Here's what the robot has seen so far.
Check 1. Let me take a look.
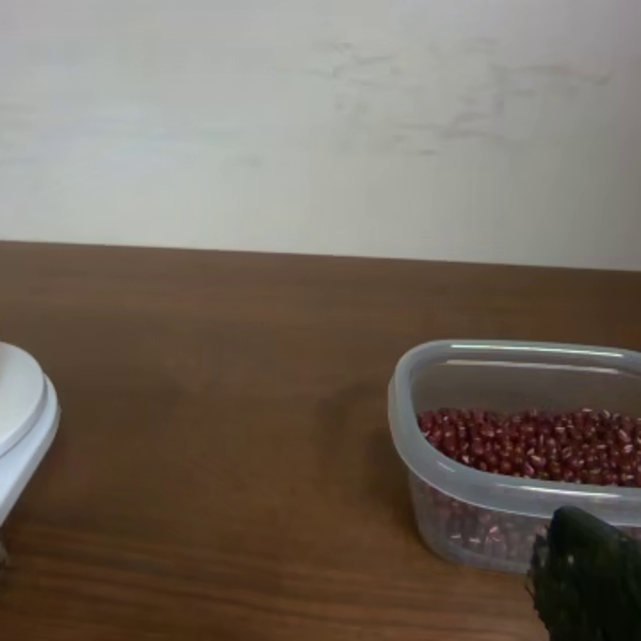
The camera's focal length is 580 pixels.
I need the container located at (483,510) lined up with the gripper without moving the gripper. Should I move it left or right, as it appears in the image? Left
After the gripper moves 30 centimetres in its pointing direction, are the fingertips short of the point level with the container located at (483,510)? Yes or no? No
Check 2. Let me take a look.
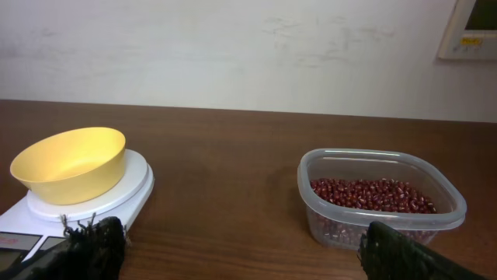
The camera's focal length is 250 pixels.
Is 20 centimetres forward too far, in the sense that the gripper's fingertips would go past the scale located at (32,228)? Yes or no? Yes
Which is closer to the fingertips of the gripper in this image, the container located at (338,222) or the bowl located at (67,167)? The container
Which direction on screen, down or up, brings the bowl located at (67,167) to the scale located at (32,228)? Down
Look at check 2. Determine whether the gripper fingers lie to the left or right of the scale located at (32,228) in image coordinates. Right
